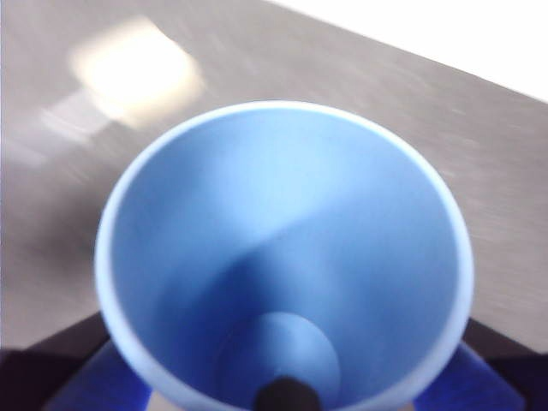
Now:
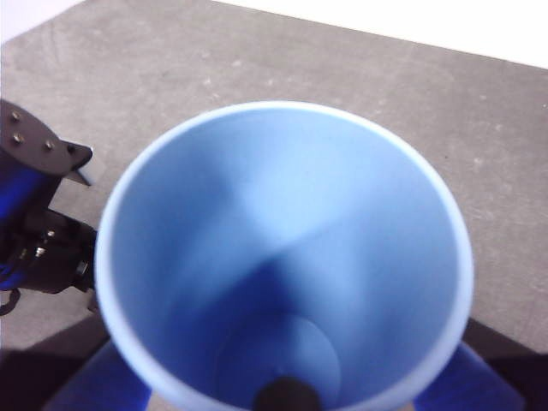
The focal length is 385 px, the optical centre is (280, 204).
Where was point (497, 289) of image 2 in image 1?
hidden
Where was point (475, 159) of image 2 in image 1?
[447, 171]
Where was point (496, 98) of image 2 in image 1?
[469, 113]
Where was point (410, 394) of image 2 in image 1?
on the gripper
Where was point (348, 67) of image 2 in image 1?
[330, 65]
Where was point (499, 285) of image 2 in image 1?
hidden
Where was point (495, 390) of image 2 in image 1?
on the gripper
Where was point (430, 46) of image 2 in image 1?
[410, 54]
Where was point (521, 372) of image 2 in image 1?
on the gripper
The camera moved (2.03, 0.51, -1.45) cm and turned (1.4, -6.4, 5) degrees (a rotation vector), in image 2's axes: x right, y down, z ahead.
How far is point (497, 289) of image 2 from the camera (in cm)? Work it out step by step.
Match in image 1: hidden, so can't triangulate
Depth ≈ 38.7 cm
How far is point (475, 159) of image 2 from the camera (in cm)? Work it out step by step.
Match in image 1: (447, 171)
Lens distortion: small
Corrected for the turn = (447, 171) rotated by (-1.4, 6.4, -5) degrees = (497, 162)
Shift in x = 497 - 475 = 22 px
Pixels from centre = 497 - 280 = 217 px
Depth = (focal length × move right - pixels from centre × move ahead) / shift = (385 × 2.03 - 217 × (-1.45)) / 22 = (781.55 - (-314.65)) / 22 = 1096.2 / 22 = 49.8 cm
